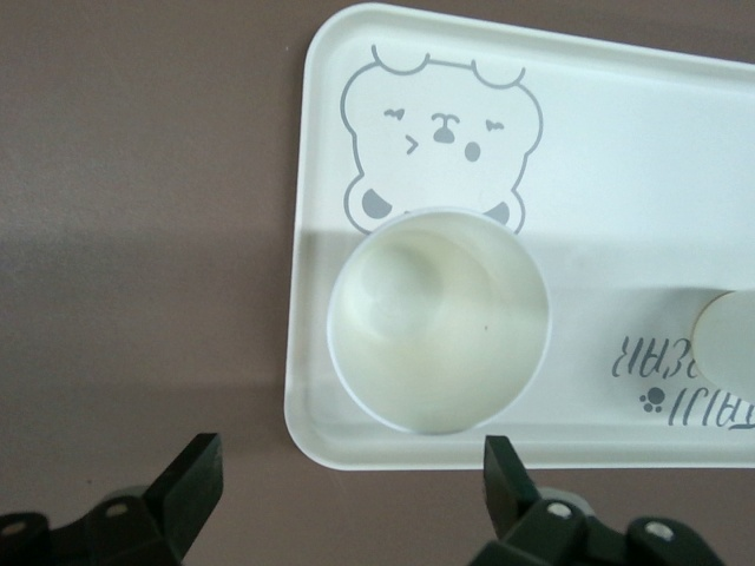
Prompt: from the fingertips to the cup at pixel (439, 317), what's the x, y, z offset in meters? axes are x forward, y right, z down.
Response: 0.070, 0.040, -0.047

